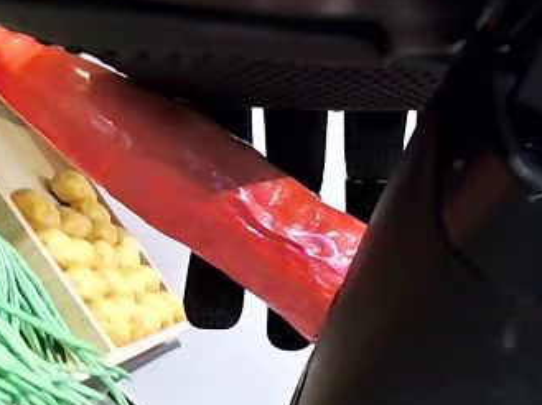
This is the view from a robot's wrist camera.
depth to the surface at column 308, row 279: 12.5 centimetres
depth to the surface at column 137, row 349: 66.0 centimetres
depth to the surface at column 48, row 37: 7.3 centimetres
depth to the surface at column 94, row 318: 63.5 centimetres
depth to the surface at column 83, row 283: 69.4 centimetres
